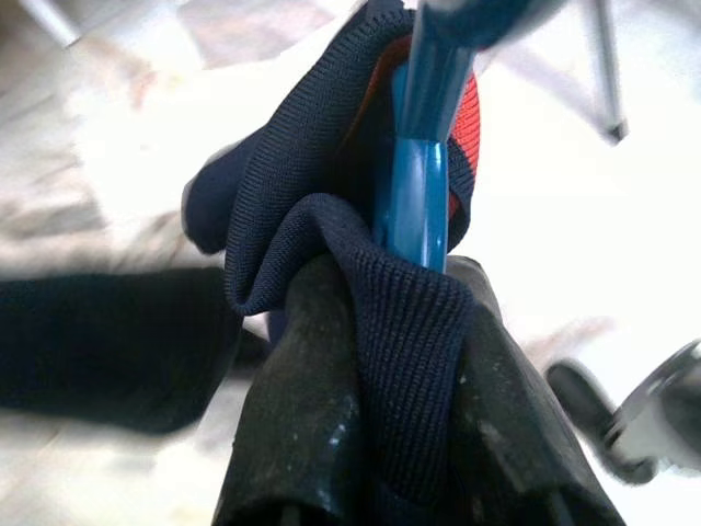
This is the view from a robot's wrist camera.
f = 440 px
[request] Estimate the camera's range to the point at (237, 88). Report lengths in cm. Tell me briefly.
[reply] Measured from the camera, the point at (237, 88) is 87.9 cm away.
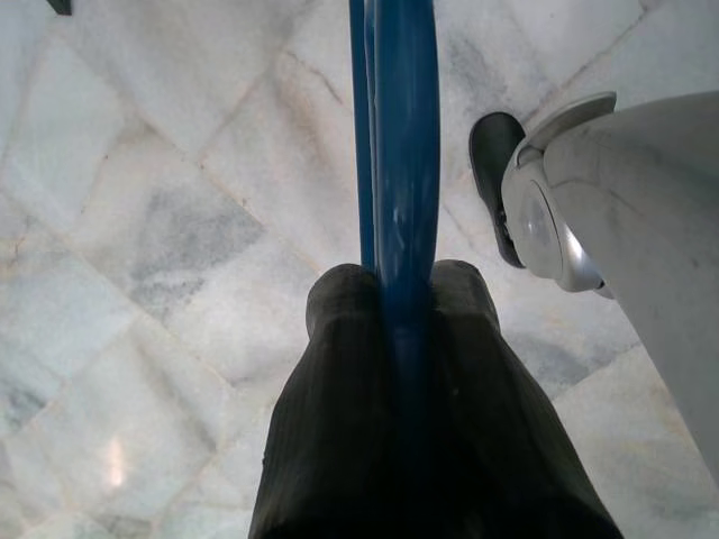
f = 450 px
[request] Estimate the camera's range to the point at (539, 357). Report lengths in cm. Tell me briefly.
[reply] Measured from the camera, the point at (539, 357) is 62.8 cm away.
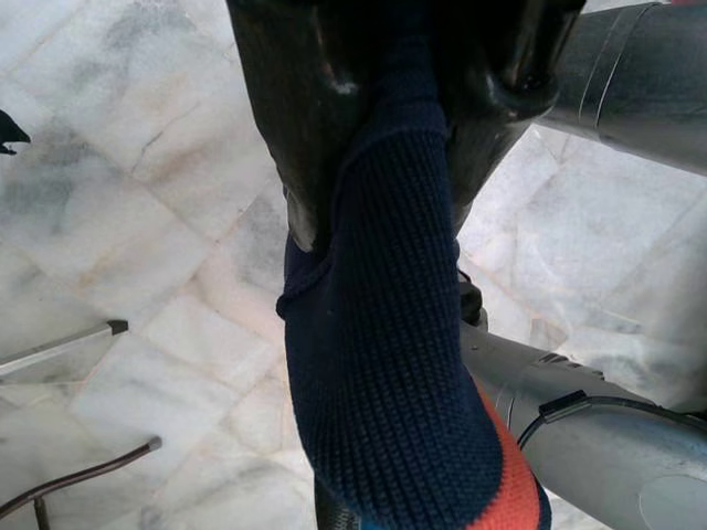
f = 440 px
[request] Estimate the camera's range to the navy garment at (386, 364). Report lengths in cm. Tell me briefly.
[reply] Measured from the camera, the navy garment at (386, 364) is 5.5 cm away.
